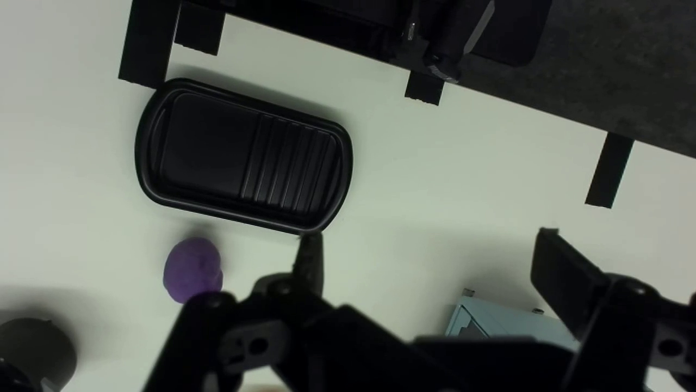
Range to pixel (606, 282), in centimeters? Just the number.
12
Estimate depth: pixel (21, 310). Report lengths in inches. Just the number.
20
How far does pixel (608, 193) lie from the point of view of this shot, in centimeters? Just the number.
62
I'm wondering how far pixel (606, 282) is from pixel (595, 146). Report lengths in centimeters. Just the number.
56
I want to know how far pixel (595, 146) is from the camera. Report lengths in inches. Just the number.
23
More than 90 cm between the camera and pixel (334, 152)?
no
